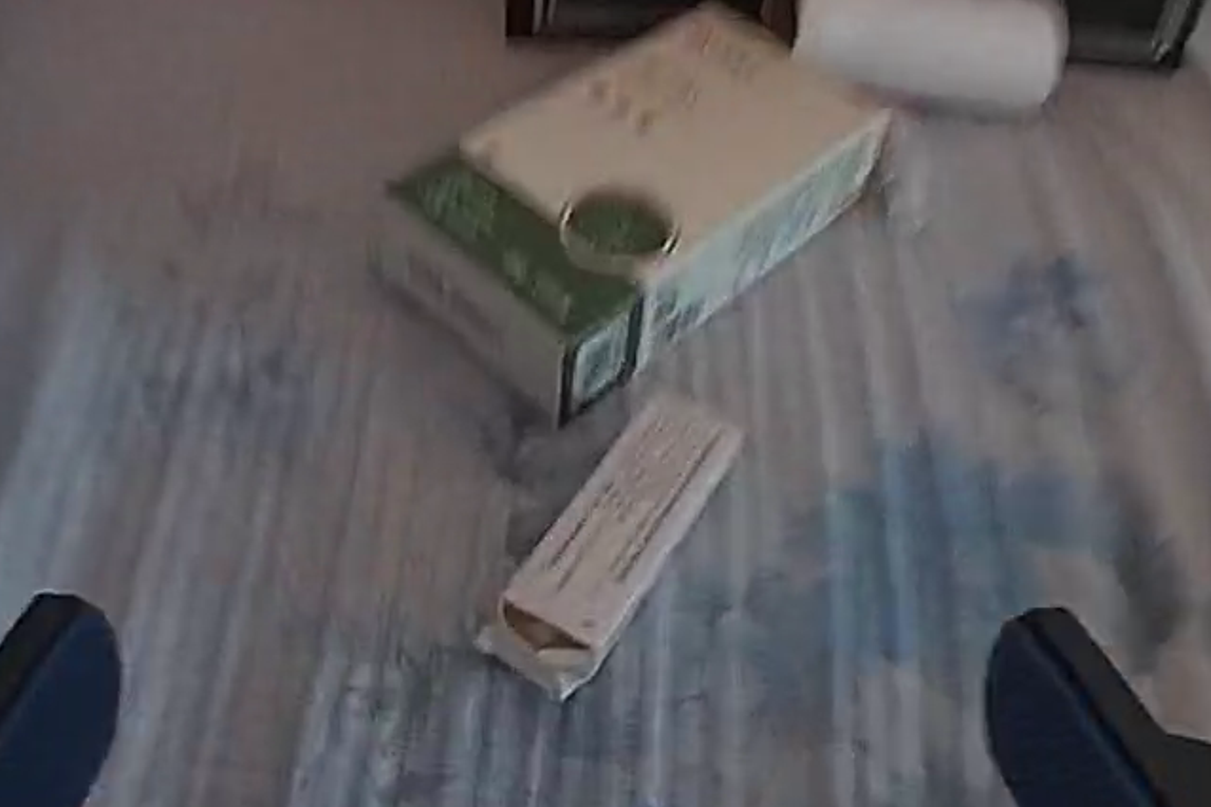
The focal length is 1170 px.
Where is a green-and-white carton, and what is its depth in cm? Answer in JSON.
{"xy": [642, 223], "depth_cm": 29.7}
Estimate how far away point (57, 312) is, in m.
0.310
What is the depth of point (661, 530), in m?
0.255
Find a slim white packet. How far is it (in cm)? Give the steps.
Position in the image: (617, 540)
Edges: (563, 509), (661, 574)
Size in the image = √((661 − 563)² + (574 − 509)²) = 118 px
True size ≈ 2.6 cm
Distance from the camera = focal length × true size / size in the image = 1170 × 2.6 / 118 = 25.8 cm
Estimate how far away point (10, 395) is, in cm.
28.9
